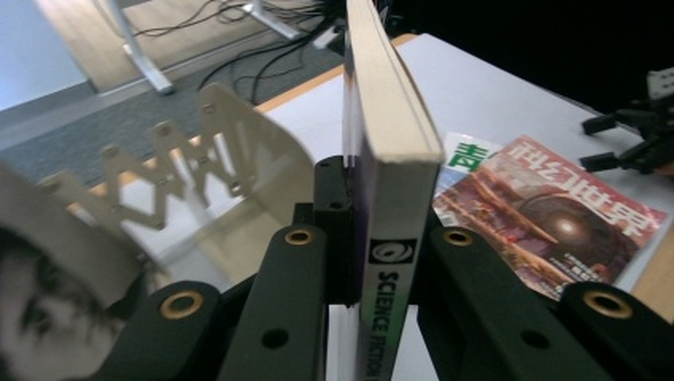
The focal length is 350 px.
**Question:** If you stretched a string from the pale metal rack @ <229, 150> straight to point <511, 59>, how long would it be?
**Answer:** Around 1.452 metres

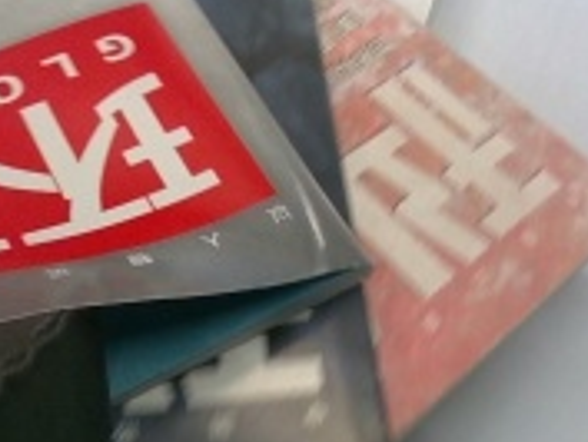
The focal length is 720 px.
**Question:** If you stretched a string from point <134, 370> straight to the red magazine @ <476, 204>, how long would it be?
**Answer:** Around 0.070 metres

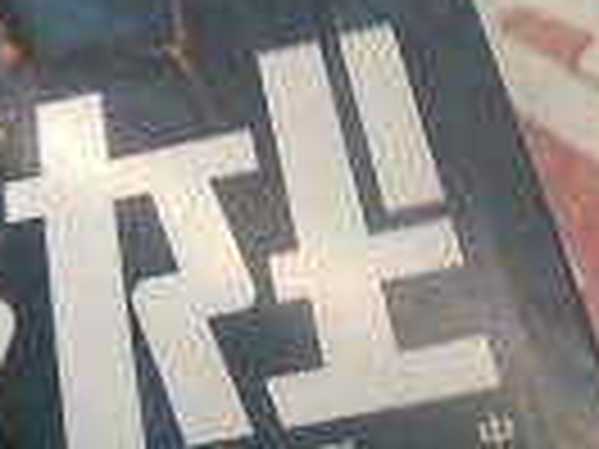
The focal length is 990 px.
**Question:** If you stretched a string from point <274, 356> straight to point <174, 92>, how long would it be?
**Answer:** Around 0.031 metres

